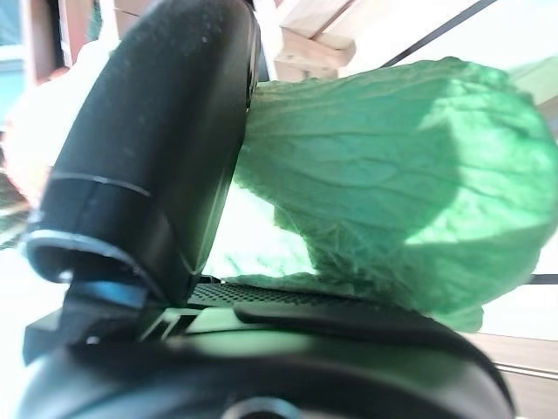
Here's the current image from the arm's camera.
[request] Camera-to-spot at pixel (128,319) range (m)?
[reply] 0.049
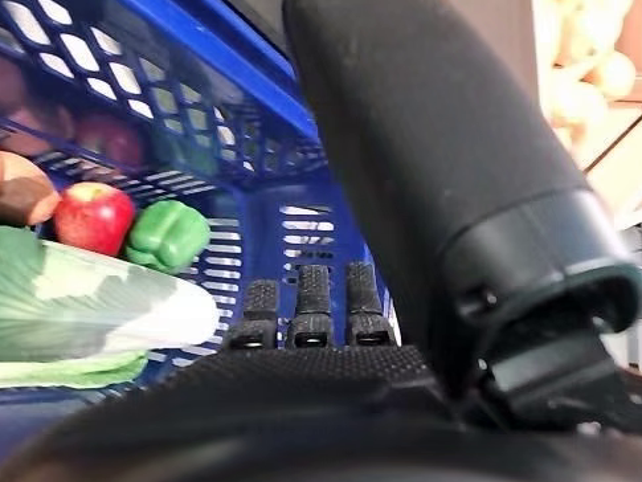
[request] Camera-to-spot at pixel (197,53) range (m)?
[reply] 0.233
